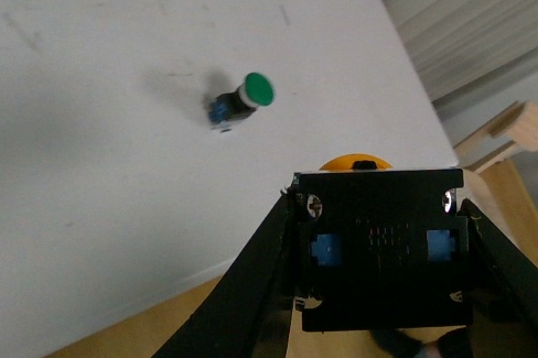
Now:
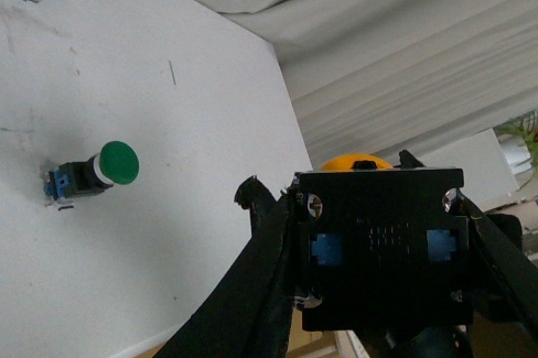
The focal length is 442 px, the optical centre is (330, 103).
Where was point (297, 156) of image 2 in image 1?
[407, 80]
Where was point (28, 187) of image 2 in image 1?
[197, 116]
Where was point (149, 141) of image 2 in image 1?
[277, 75]
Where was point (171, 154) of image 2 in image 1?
[296, 85]
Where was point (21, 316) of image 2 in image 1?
[213, 207]
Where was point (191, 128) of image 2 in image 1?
[308, 61]
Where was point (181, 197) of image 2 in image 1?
[310, 120]
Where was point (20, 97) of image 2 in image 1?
[177, 49]
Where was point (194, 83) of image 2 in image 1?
[305, 22]
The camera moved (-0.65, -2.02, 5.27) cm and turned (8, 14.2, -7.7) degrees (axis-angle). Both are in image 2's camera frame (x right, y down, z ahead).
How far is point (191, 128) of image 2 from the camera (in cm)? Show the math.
Match in image 1: (308, 61)
Lens distortion: small
Corrected for the turn = (308, 61) rotated by (-8, -14.2, 7.7) degrees = (197, 112)
Parallax in y = 112 − 128 = -16 px
Pixels from centre = 112 − 103 = 9 px
Depth = (focal length × move down − pixels from centre × move ahead) ÷ parallax = (442 × (-2.02) − 9 × 5.27) ÷ (-16) = (-892.84 − 47.43) ÷ (-16) = -940.27 ÷ (-16) = 58.8 cm
